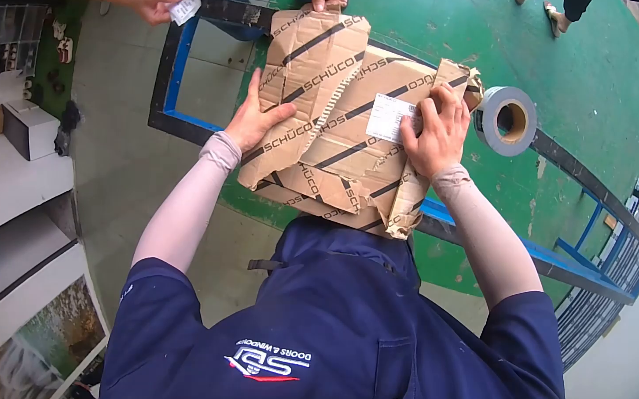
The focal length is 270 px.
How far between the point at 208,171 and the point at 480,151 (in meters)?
1.34

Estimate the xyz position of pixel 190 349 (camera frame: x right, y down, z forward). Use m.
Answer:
(-0.104, 0.129, 0.182)

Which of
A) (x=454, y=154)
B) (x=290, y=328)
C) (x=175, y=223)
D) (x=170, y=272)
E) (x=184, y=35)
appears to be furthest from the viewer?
(x=184, y=35)

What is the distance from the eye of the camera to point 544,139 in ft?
1.52

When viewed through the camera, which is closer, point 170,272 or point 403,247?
point 170,272

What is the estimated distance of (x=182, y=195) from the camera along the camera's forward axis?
358 millimetres

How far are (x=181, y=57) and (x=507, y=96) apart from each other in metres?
0.74

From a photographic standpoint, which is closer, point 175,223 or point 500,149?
point 175,223

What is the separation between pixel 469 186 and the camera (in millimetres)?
375

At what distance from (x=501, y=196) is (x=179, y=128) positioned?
61.89 inches

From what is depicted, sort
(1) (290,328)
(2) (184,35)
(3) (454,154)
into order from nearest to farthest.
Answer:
(1) (290,328), (3) (454,154), (2) (184,35)

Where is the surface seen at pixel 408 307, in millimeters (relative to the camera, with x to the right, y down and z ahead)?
(99, 121, 271)

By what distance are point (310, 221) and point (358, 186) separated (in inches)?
6.59

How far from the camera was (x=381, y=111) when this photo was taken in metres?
0.44

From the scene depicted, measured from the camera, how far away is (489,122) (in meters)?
0.44

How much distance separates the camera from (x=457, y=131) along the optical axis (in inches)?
15.72

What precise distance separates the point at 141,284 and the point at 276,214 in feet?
4.35

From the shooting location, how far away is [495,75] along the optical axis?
3.526ft

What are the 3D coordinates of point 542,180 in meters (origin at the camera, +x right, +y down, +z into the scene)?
(1.338, -0.071, 1.206)

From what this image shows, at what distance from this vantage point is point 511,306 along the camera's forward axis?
0.821ft

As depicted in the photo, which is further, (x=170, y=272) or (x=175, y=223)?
(x=175, y=223)

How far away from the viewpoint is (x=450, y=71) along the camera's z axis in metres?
0.39

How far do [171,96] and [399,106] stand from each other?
1.778ft
